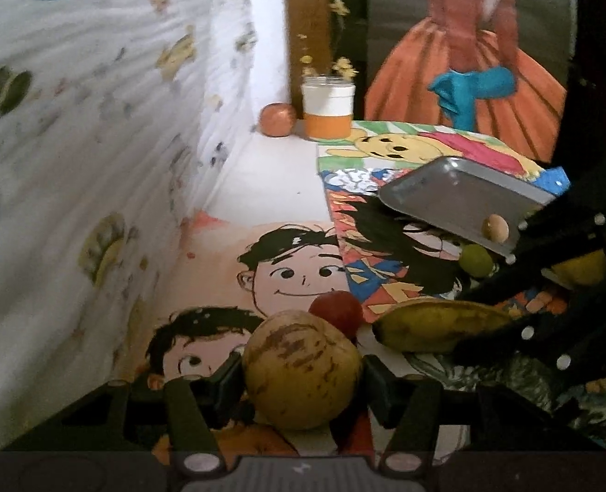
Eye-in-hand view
> How far is pixel (275, 198) from where the picture was taken? Give it in mm. Tell me briefly.
The photo places pixel (275, 198) at a depth of 362 millimeters.
> dist pixel (232, 203) to pixel (78, 199)? Give it in mm. Tell me briefly.
The 3D distance between pixel (232, 203) and pixel (78, 199) comes to 246 millimeters.
> How far from pixel (275, 198) is pixel (29, 116)? Give it in mm. Use a full sentence.
Pixel (275, 198) lies at a distance from pixel (29, 116) of about 292 millimeters.
> Estimate the camera's range to pixel (466, 67). Give it in mm. Tell me briefly.
Along the camera's viewing axis, pixel (466, 67) is 722 millimeters out.
